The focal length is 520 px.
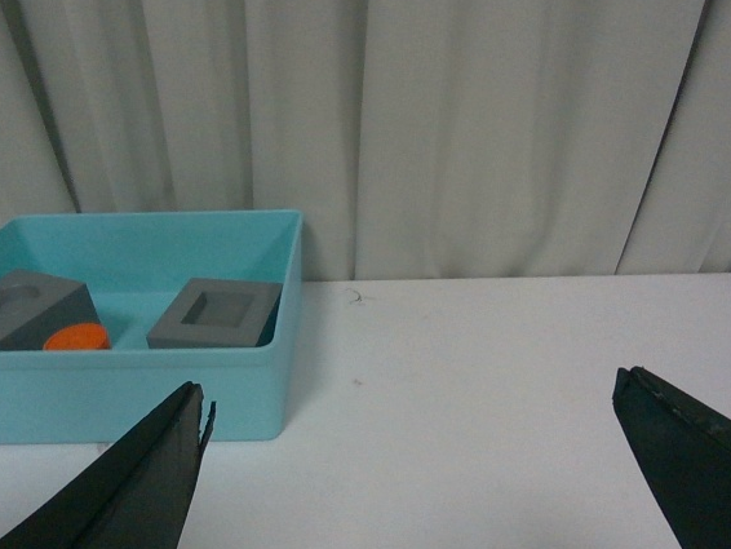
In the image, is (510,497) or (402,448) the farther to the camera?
(402,448)

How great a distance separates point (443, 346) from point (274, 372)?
208mm

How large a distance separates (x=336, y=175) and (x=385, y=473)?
30.5 centimetres

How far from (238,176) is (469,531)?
0.40m

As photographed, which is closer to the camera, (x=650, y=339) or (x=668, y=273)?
(x=650, y=339)

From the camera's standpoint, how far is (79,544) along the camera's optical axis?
62 mm

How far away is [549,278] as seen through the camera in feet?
2.09

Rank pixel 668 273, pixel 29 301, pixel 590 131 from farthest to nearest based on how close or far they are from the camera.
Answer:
pixel 668 273
pixel 590 131
pixel 29 301

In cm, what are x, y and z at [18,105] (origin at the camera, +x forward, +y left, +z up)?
(48.7, 34.0, 16.6)

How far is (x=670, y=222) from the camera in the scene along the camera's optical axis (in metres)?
0.60

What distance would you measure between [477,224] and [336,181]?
17.1 cm

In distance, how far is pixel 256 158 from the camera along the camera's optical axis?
0.52 m

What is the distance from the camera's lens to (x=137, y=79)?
487 millimetres

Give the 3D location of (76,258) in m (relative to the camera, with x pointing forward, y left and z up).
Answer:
(0.571, 0.328, 0.018)

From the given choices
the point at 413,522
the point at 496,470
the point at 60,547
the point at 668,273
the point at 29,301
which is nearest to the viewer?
the point at 60,547

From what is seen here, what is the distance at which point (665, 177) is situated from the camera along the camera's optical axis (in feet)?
1.83

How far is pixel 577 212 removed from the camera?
0.59m

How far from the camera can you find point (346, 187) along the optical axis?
56.0cm

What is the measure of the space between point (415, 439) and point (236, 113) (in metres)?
0.35

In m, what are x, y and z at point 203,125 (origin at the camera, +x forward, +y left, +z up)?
(0.504, 0.161, 0.148)

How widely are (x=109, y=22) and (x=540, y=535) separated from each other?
0.55 m

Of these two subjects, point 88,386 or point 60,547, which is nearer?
point 60,547

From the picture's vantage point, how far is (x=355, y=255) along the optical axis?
61.3 cm
